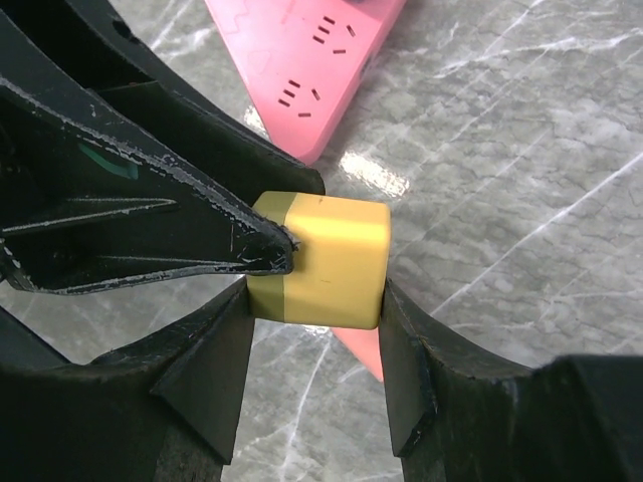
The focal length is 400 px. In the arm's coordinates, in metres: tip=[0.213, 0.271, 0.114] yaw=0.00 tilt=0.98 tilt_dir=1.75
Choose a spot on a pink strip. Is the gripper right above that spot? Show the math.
Pink strip: pixel (311, 50)
Going straight down, the gripper lands at: (314, 287)
Offset right in the image ≈ -0.023 m
Offset up in the image ≈ 0.134 m
Image right, in the arm's axes = (cos(yaw), sin(yaw)) = (cos(0.00), sin(0.00)) = (1.000, 0.000)
Image up, in the arm's axes = (-sin(yaw), cos(yaw)) = (0.000, 1.000)
Move = offset right × image right + offset up × image up = -0.023 × (1.000, 0.000) + 0.134 × (0.000, 1.000) = (-0.023, 0.134) m
Goal = tip + move = (0.213, 0.271) + (-0.023, 0.134) = (0.190, 0.405) m
Length of the move = √((-0.023)² + 0.134²) = 0.136 m
Lined up (within 0.02 m)? 0.136 ≥ 0.02, so no
